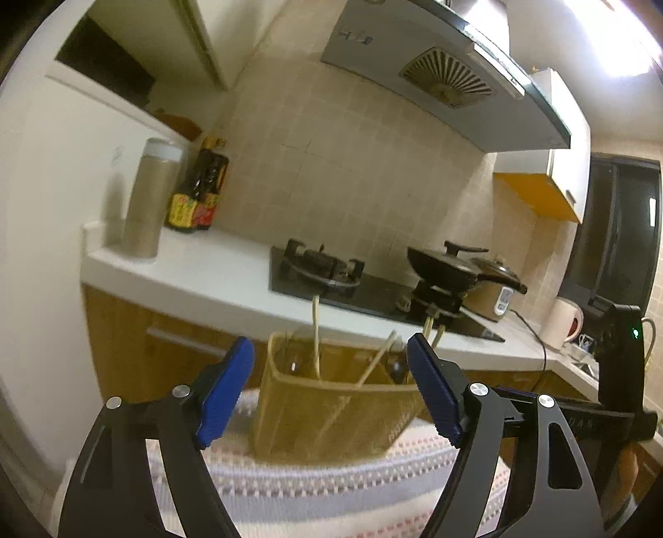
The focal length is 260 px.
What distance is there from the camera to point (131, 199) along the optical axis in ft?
0.990

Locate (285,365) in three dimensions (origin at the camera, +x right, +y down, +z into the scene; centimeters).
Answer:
(-4.8, 9.5, 25.4)

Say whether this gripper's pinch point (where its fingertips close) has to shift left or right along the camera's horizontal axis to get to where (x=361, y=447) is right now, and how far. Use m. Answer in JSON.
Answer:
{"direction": "right", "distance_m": 0.037}

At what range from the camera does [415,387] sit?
231 millimetres

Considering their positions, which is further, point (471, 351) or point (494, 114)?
point (494, 114)

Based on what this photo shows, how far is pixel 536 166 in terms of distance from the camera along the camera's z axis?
2.570 feet

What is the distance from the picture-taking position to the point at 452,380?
0.271 feet

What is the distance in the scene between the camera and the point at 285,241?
3.029 ft

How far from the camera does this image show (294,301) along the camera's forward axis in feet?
1.446

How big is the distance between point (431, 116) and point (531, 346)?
1047mm

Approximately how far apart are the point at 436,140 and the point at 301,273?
856mm

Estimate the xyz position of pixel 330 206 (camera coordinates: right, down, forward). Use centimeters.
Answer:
(-0.4, -25.5, 92.5)

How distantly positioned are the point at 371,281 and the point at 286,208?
397mm

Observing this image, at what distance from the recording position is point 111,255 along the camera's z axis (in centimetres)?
30.9

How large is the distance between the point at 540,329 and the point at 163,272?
4.716ft

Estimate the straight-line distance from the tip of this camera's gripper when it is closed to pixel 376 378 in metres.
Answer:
0.182

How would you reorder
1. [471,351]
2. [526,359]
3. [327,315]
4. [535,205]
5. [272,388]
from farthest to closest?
[535,205] → [526,359] → [471,351] → [327,315] → [272,388]

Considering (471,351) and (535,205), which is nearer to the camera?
(471,351)

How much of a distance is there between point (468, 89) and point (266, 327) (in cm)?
95.8

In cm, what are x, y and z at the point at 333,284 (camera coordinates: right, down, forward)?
(0.6, 2.2, 61.4)

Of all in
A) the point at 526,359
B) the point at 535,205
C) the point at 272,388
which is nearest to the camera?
the point at 272,388

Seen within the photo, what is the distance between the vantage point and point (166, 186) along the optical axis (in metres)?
0.332

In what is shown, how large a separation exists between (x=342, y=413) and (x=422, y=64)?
0.963 m

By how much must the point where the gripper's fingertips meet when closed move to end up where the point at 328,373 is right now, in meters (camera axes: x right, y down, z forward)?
(-0.003, 0.080, 0.150)

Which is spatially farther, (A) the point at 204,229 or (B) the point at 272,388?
(A) the point at 204,229

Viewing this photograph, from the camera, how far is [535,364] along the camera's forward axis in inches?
24.69

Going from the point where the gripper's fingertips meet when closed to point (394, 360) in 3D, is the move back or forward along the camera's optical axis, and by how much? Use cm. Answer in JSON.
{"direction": "forward", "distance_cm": 15.4}
